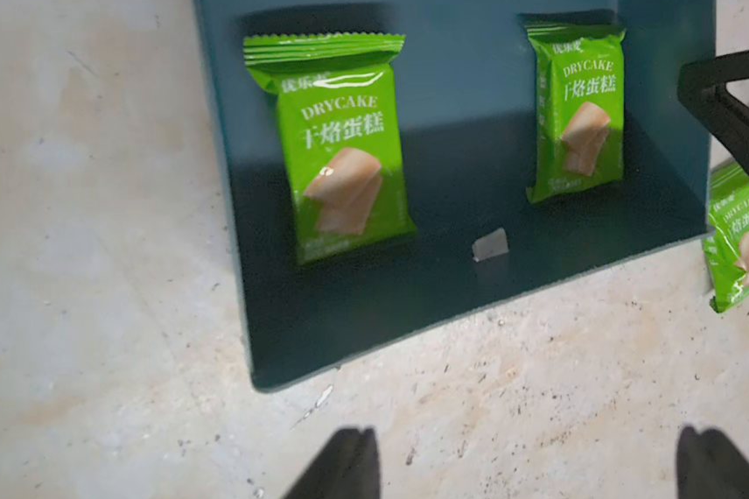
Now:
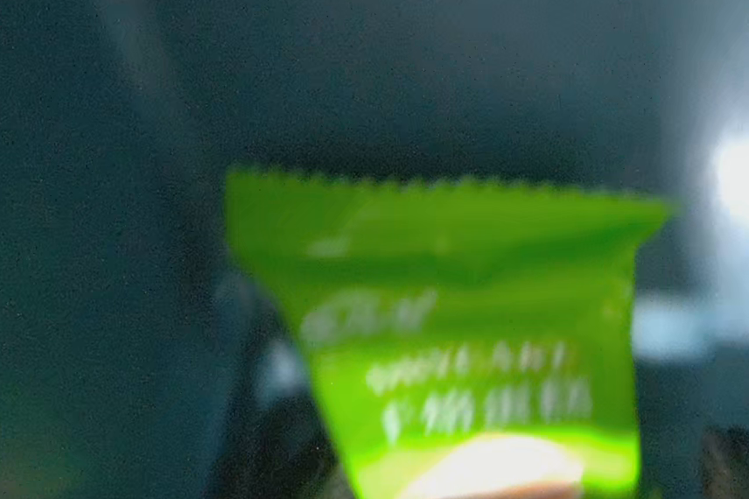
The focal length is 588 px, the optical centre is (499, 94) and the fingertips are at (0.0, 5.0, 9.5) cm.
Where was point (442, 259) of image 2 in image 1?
[327, 60]
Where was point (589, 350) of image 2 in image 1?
[381, 100]
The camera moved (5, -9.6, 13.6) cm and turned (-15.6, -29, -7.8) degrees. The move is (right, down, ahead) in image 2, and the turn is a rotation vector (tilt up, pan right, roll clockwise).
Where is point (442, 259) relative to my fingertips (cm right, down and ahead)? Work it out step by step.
Match in image 1: (327, 60)
Lens distortion: small
Without the rotation = (327, 60) rotated by (15.6, 29, 7.8) degrees = (650, -112)
Parallax in y = -112 - 259 = -371 px
Pixels from centre = -112 - 94 = -206 px
Depth = (focal length · move down - pixels from centre · move ahead) / parallax = (588 · (-9.6) - (-206) · 13.6) / (-371) = (-5644.8 - (-2801.6)) / (-371) = -2843.2 / (-371) = 7.7 cm
Right of the camera ≈ -0.7 cm
Down from the camera ≈ 2.0 cm
From the fingertips = (right, down, depth) - fingertips = (-0.7, 2.0, 7.7) - (0.0, 5.0, 9.5) = (-0.7, -3.0, -1.8) cm
Would the fingertips close on that exact spot? no
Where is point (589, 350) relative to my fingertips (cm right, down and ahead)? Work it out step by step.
Match in image 1: (381, 100)
Lens distortion: small
Without the rotation = (381, 100) rotated by (15.6, 29, 7.8) degrees = (701, -65)
Parallax in y = -65 - 350 = -415 px
Pixels from centre = -65 - 94 = -159 px
Depth = (focal length · move down - pixels from centre · move ahead) / parallax = (588 · (-9.6) - (-159) · 13.6) / (-415) = (-5644.8 - (-2162.4)) / (-415) = -3482.4 / (-415) = 8.4 cm
Right of the camera ≈ 1.3 cm
Down from the camera ≈ 3.4 cm
From the fingertips = (right, down, depth) - fingertips = (1.3, 3.4, 8.4) - (0.0, 5.0, 9.5) = (1.3, -1.6, -1.1) cm
Would the fingertips close on that exact spot? no
